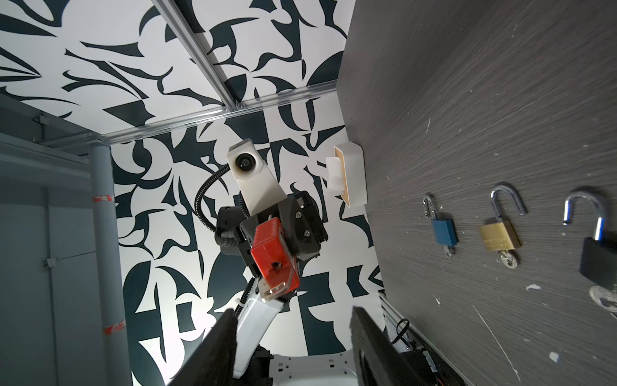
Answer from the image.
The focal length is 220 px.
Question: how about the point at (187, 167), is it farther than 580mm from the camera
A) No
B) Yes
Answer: B

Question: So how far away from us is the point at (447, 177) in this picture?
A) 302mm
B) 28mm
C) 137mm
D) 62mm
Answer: A

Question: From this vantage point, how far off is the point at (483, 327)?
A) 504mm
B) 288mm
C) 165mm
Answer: B

